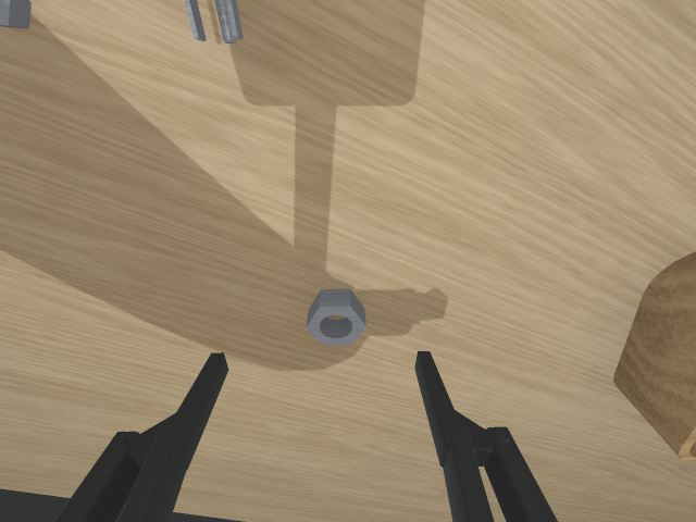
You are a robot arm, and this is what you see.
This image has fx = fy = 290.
**In the gripper frame, how far must I translate up or down so I'm aligned with point (443, 97)?**
4.2 in up

**For the fingertips to meet point (71, 293), what sideways, vertical and forward/back shift is required?**
6.3 in left, 0.0 in up, 2.2 in forward

**Need to know: does aligning with point (443, 97) require a leftward move of the jaws? (Y/N)**
N

**What would it take, sideways and vertically, for the arm to point at point (521, 191)?**
4.1 in right, 2.5 in up

**In the direction the gripper is pointing, how far off is the nut seen at (332, 326)?**
1.9 in

**Would moving the gripper 3.8 in in its pointing direction leave it still before point (521, 191)? (Y/N)**
N

**what sideways move puts the gripper in line with the nut seen at (332, 326)?**
0.1 in right

